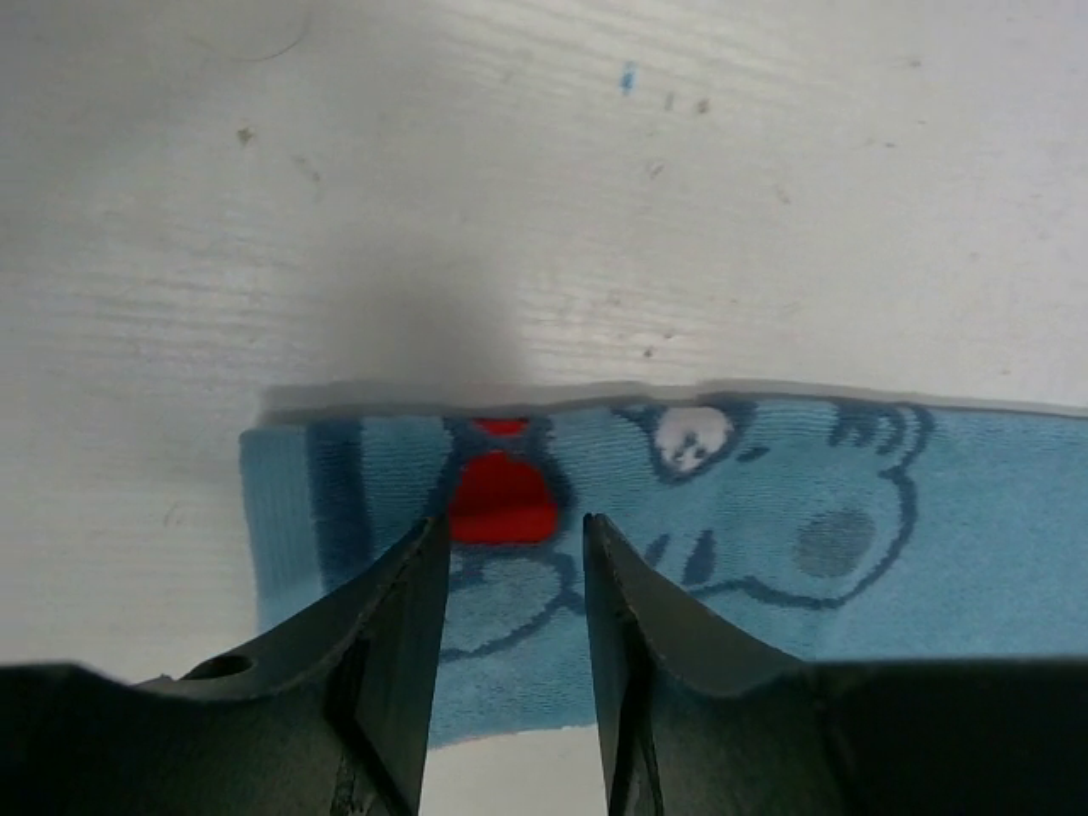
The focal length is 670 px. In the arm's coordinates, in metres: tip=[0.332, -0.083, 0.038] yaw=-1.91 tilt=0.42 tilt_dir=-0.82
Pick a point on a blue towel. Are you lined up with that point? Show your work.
Blue towel: at (847, 527)
Where the gripper would land: (504, 472)
Gap right in the picture ≈ 0.108 m
Gap up in the picture ≈ -0.036 m
Picture right, in the arm's axes = (cos(yaw), sin(yaw)) = (cos(-1.91), sin(-1.91)) = (-0.333, -0.943)
Picture up, in the arm's axes = (-sin(yaw), cos(yaw)) = (0.943, -0.333)
Move = gap right × picture right + gap up × picture up = 0.108 × (-0.333, -0.943) + (-0.036) × (0.943, -0.333) = (-0.070, -0.090) m
Target = tip + move = (0.332, -0.083) + (-0.070, -0.090) = (0.262, -0.173) m
Distance to move = √((-0.070)² + (-0.090)²) = 0.114 m
Lined up (within 0.02 m)? 0.114 ≥ 0.02, so no
